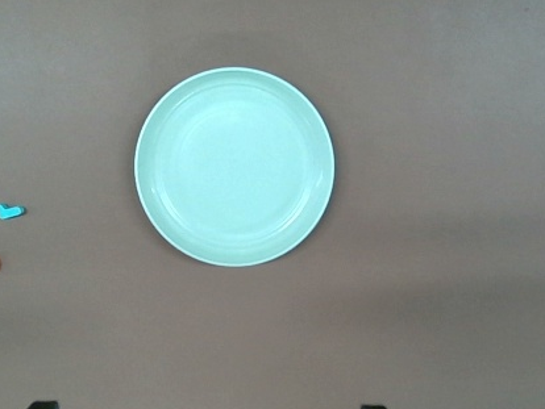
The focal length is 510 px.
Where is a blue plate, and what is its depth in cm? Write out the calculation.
Position in the image: (234, 163)
Edge pixels: (145, 122), (323, 211)
Size in the image = sqrt((323 - 145)^2 + (211 - 122)^2) = 199 px
Physical size ≈ 19.8 cm
Depth = focal length * physical size / size in the image = 510 * 19.8 / 199 = 50.7 cm
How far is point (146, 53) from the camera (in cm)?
50.8
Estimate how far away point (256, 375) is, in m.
0.578
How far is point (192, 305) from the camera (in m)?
0.561
